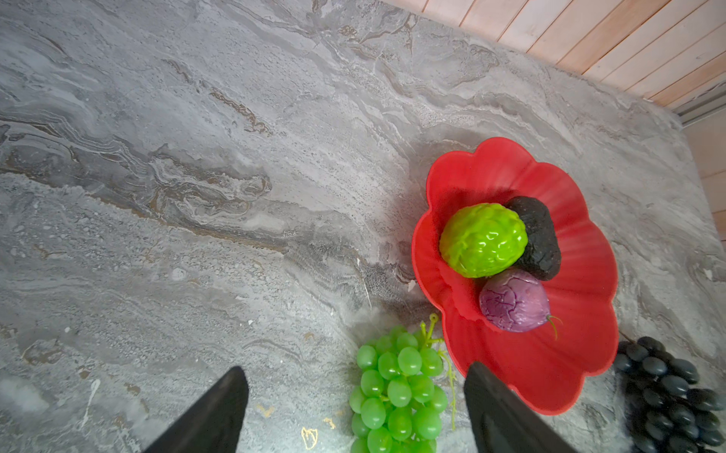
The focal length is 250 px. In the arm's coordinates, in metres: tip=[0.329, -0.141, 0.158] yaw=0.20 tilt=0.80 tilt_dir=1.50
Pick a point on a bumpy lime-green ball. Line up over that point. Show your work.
Bumpy lime-green ball: pixel (482, 241)
Where the gripper would land: (309, 344)
Gap right in the picture ≈ 0.145 m
Gap up in the picture ≈ 0.082 m
Picture right, in the arm's axes = (cos(yaw), sin(yaw)) = (cos(0.20), sin(0.20)) = (0.980, 0.199)
Picture up, in the arm's axes = (-sin(yaw), cos(yaw)) = (-0.199, 0.980)
Move = gap right × picture right + gap up × picture up = 0.145 × (0.980, 0.199) + 0.082 × (-0.199, 0.980) = (0.126, 0.109) m
New position = tip + move = (0.329, -0.141) + (0.126, 0.109) = (0.455, -0.032) m
Distance to move = √(0.126² + 0.109²) = 0.167 m
Lined up to begin with (within 0.02 m)? 0.167 ≥ 0.02, so no
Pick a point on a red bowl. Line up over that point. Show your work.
Red bowl: pixel (543, 365)
Where the gripper would land: (309, 344)
Gap right in the picture ≈ 0.230 m
Gap up in the picture ≈ -0.023 m
Picture right, in the arm's axes = (cos(yaw), sin(yaw)) = (cos(0.20), sin(0.20)) = (0.980, 0.199)
Picture up, in the arm's axes = (-sin(yaw), cos(yaw)) = (-0.199, 0.980)
Move = gap right × picture right + gap up × picture up = 0.230 × (0.980, 0.199) + (-0.023) × (-0.199, 0.980) = (0.230, 0.023) m
New position = tip + move = (0.329, -0.141) + (0.230, 0.023) = (0.559, -0.118) m
Distance to move = √(0.230² + 0.023²) = 0.231 m
Lined up to begin with (within 0.02 m)? 0.231 ≥ 0.02, so no
